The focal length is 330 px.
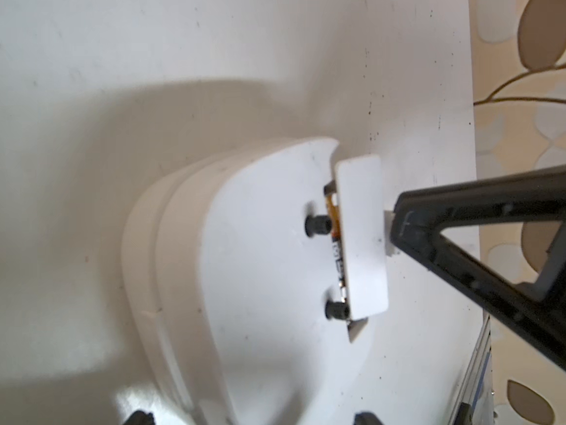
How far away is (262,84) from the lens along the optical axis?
0.137 metres

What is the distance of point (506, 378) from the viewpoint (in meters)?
0.630

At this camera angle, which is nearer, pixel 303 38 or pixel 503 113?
pixel 303 38

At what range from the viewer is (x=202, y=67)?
11.2cm

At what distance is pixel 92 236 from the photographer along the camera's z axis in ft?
0.280

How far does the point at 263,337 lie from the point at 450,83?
38.3 cm

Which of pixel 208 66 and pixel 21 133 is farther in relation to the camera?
pixel 208 66

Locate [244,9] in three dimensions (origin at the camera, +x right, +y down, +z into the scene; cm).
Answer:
(-1.5, -7.1, 13.0)

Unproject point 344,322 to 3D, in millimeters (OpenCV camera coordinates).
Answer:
(26, 45, 142)

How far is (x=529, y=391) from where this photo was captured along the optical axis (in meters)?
0.615

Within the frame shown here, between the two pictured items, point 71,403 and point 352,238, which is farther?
point 352,238

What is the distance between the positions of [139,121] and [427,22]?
1.036ft

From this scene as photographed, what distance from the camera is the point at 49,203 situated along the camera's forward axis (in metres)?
0.077

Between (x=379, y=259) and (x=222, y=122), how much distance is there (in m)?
0.082

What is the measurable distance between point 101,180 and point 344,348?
113 millimetres

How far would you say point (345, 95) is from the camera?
0.195 meters

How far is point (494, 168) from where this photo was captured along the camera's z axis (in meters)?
0.548

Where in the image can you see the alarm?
(245, 281)
